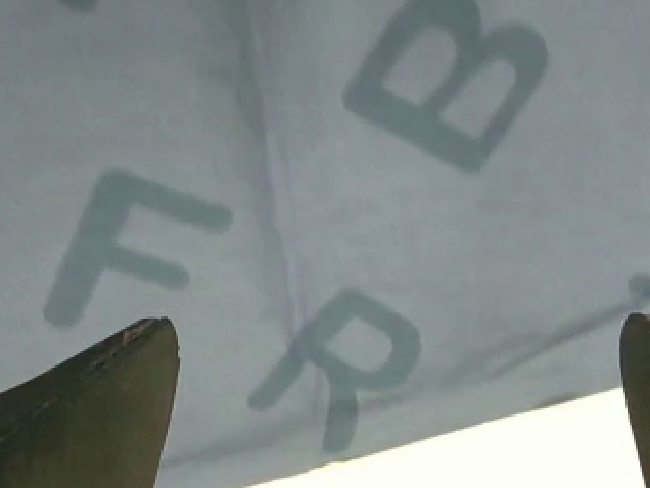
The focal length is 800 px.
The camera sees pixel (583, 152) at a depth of 9.9 inches.
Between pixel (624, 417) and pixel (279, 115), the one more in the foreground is pixel (279, 115).
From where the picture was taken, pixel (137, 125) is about 8.4 inches away.
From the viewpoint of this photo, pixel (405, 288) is 10.4 inches away.
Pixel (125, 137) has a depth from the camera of 8.5 inches.
